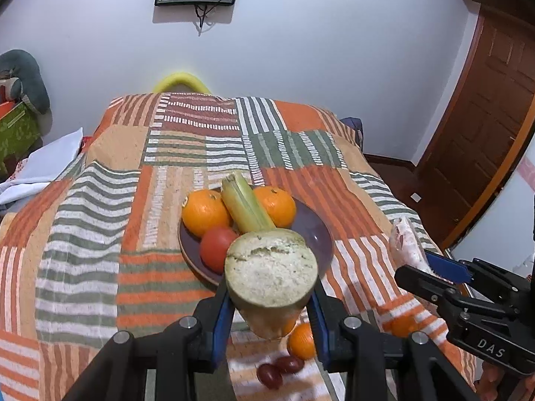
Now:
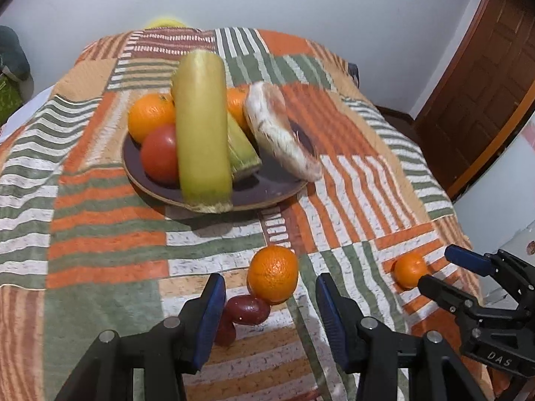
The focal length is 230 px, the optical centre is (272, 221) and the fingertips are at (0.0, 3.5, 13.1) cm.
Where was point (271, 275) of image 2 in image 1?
[306, 342]
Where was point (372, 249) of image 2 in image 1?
[374, 315]
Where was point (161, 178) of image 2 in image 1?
[218, 269]
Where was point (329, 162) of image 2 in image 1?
[342, 246]
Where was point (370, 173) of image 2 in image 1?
[374, 251]
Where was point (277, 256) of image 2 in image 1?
[309, 330]
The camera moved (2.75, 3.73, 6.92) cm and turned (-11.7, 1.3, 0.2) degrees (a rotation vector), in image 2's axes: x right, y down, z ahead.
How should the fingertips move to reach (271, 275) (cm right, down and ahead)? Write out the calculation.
Match in image 1: (306, 342)
Lens distortion: too large to triangulate
Depth ≈ 13.5 cm
Right of the camera = (x - centre x) × depth / focal length = (271 - 272) × 13.5 / 230 = -0.1 cm
Down from the camera = (y - centre y) × depth / focal length = (275 - 221) × 13.5 / 230 = 3.2 cm
From the fingertips = (right, down, depth) - fingertips = (-0.1, 3.2, 13.5) - (0.0, 3.5, 13.1) = (-0.1, -0.3, 0.4) cm
Between the fingers? yes
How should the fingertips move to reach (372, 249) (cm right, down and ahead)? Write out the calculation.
Match in image 1: (374, 315)
Lens distortion: too large to triangulate
Depth ≈ 20.4 cm
Right of the camera ≈ 9.6 cm
Down from the camera ≈ 2.7 cm
From the fingertips = (right, down, depth) - fingertips = (9.6, 2.7, 20.4) - (0.0, 3.5, 13.1) = (9.6, -0.8, 7.3) cm
Between the fingers? no
